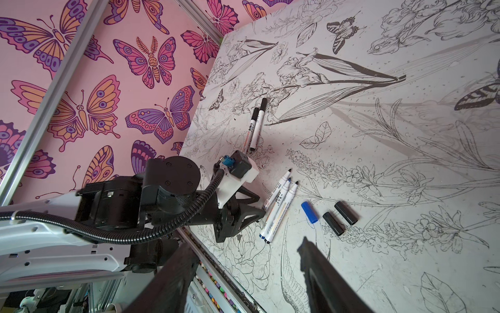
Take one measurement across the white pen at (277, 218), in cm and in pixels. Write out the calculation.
Actual size ~ 12.4 cm
Edge pixels: (266, 242), (297, 181)
Size in the image = sqrt((297 - 266)**2 + (242 - 181)**2) = 68 px
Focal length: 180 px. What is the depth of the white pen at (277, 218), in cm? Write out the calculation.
Depth = focal length * actual size / size in the image = 180 * 12.4 / 68 = 32.8 cm
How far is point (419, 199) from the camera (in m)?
0.23
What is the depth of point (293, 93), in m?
0.42
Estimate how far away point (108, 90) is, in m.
0.59
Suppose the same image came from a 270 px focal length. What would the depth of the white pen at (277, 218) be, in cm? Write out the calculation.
Depth = focal length * actual size / size in the image = 270 * 12.4 / 68 = 49.2 cm
